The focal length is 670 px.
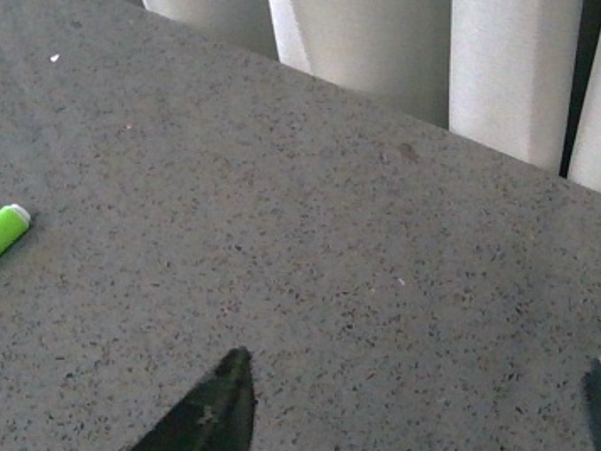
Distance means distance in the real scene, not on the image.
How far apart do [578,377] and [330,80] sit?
0.236 m

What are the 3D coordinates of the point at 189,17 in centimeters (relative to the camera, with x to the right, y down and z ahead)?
(-7.8, -14.8, 48.5)

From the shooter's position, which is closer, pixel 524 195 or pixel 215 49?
pixel 524 195

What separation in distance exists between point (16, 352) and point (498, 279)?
226mm

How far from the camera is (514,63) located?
1.009 ft

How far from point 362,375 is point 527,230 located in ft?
0.371

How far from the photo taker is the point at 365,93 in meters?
0.419

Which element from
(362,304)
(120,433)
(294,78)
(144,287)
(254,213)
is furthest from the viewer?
(294,78)

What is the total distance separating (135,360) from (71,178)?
13.7cm

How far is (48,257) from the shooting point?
358mm

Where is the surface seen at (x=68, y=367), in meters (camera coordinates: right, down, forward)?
(-0.104, 0.064, 0.311)

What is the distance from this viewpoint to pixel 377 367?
11.24 inches

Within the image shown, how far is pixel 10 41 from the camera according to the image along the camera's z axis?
1.676 ft

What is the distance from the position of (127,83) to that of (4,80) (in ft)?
0.311

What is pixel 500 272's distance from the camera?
31.0 cm

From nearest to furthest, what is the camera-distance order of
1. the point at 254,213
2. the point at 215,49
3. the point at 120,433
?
the point at 120,433 → the point at 254,213 → the point at 215,49

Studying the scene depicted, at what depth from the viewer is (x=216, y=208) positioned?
1.187ft

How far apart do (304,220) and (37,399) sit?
0.484ft

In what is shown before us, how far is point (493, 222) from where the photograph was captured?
0.331m

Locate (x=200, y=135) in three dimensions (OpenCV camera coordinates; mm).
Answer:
(-59, -53, 403)

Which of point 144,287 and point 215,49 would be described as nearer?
point 144,287

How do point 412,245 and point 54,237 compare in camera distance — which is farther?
point 54,237

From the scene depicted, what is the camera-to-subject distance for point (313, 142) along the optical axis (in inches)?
15.23
